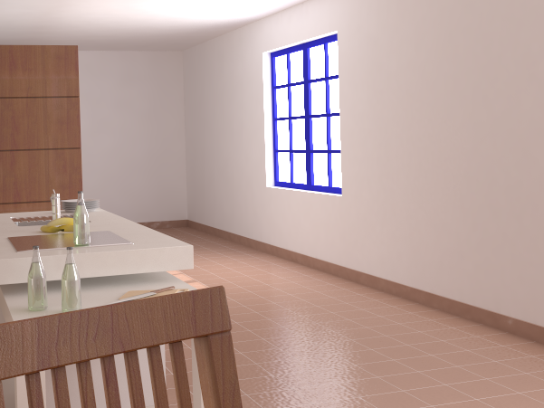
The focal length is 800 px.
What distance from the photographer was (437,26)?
557 cm

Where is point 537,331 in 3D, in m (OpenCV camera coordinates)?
(1.53, 0.73, 4.88)

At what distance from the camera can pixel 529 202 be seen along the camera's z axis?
16.0 ft

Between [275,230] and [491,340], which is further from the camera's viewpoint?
[275,230]

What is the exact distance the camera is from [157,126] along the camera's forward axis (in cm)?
1115

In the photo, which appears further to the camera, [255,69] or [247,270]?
[255,69]

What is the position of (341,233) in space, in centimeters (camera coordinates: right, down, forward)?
(60, 26, 708)

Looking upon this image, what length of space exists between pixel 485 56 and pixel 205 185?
589 cm

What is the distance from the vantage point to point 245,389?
13.2 ft

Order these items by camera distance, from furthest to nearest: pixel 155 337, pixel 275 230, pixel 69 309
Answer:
pixel 275 230, pixel 69 309, pixel 155 337

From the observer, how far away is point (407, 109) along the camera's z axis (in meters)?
5.99

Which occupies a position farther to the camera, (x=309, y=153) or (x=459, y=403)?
(x=309, y=153)

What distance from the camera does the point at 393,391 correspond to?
4001 millimetres

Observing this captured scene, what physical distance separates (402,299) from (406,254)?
13.2 inches

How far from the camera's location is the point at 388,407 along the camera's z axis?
3.77 meters

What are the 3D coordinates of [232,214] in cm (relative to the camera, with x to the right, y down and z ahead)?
(-48, 13, 967)

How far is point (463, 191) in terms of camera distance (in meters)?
5.44

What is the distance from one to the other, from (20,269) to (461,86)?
3.35 meters

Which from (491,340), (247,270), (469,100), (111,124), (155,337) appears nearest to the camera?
(155,337)

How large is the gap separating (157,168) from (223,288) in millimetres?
10326

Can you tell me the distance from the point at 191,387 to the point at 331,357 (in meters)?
0.90

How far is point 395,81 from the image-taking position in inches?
241

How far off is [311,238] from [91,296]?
4.67 m
